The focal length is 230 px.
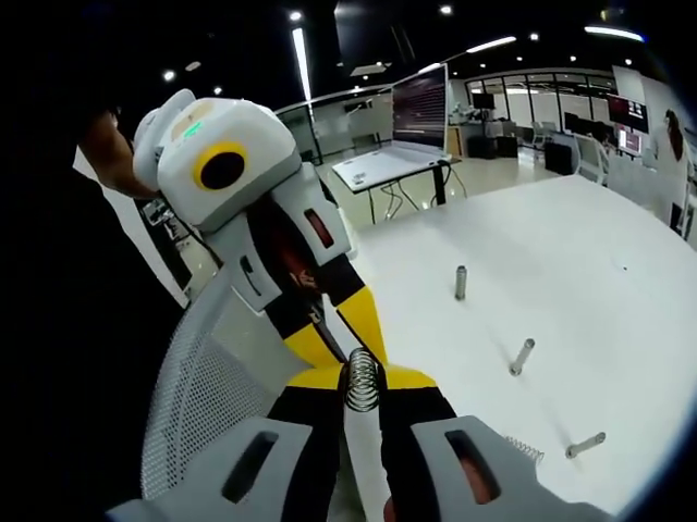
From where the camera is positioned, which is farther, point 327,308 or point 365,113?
point 365,113

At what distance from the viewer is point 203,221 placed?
105 millimetres

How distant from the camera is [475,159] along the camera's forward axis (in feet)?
13.462

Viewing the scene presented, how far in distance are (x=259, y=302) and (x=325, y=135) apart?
20.387ft

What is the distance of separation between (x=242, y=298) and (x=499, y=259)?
414mm

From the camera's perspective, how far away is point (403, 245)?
1.618 ft

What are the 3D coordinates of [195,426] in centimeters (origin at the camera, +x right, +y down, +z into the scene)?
(-14.1, 14.1, 12.5)

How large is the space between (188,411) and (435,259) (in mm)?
438

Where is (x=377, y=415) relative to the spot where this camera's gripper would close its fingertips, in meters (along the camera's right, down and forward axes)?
(0.018, 0.105, 0.090)

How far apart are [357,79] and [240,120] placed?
6435mm

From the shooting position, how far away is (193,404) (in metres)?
0.138

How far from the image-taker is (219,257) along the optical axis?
0.416ft

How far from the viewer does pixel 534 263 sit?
332 mm

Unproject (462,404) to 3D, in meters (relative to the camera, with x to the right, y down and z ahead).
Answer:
(0.113, 0.150, 0.198)

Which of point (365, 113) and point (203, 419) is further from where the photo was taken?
point (365, 113)

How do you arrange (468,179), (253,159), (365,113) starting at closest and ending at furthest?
(253,159), (468,179), (365,113)

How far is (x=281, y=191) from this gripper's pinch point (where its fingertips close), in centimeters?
11.8

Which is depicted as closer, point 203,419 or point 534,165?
point 203,419

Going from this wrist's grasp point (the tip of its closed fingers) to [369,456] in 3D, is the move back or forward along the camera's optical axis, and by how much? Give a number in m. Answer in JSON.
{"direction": "forward", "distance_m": 0.051}

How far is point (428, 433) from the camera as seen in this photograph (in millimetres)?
51

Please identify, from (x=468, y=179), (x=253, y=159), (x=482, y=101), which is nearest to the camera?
(x=253, y=159)

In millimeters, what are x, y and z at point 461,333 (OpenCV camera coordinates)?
(138, 90, 276)

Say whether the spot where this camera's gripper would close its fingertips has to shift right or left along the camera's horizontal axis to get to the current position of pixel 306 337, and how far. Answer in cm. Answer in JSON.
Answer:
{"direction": "left", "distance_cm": 3.2}

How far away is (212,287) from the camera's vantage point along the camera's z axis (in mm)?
228

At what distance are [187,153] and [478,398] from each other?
30.8cm

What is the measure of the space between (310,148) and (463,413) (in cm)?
620.0

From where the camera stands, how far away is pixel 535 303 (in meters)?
0.267
